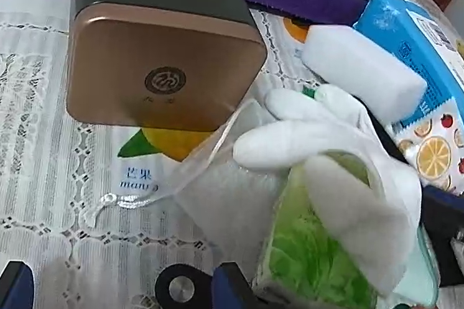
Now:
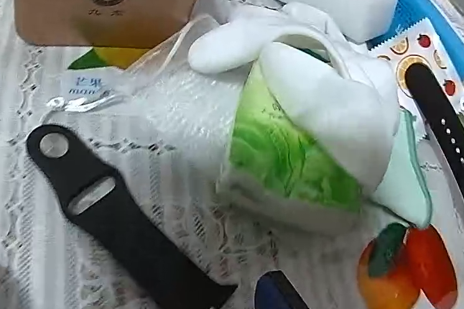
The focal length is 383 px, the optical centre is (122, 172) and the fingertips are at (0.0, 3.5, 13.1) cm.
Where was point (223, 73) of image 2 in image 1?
[264, 170]
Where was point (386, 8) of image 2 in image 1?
[416, 94]
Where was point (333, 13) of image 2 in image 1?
[364, 96]
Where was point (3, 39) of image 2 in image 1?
[51, 113]
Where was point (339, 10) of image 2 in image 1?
[370, 91]
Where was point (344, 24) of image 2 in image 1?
[374, 105]
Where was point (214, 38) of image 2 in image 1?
[260, 138]
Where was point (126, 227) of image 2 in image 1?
out of view
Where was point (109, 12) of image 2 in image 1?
[163, 100]
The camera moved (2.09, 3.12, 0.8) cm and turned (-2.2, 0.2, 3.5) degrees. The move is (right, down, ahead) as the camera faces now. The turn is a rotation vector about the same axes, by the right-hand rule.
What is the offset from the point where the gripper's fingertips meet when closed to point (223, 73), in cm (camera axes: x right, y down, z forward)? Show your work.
Match in image 1: (264, 170)
Lens distortion: small
Corrected for the turn = (264, 170) rotated by (2.2, -0.2, -3.5) degrees = (262, 147)
Shift in y = 147 − 73 = 74 px
Pixels from centre = 147 − 172 = -25 px
Depth = (focal length × move down − pixels from centre × move ahead) ÷ shift = (383 × 3.12 − (-25) × 0.8) ÷ 74 = (1194.96 − (-20)) ÷ 74 = 1214.96 ÷ 74 = 16.4 cm
Right of the camera ≈ 4.6 cm
Down from the camera ≈ -4.5 cm
Offset = (right, down, depth) − fingertips = (4.6, -4.5, 16.4) − (0.0, 3.5, 13.1) = (4.6, -8.0, 3.3) cm
Between the fingers? no
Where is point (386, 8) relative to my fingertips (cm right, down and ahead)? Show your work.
Match in image 1: (416, 94)
Lens distortion: too large to triangulate
Estimated depth ≈ 17.8 cm
Right of the camera ≈ 16.3 cm
Down from the camera ≈ -10.1 cm
Offset = (right, down, depth) − fingertips = (16.3, -10.1, 17.8) − (0.0, 3.5, 13.1) = (16.3, -13.6, 4.7) cm
Between the fingers? no
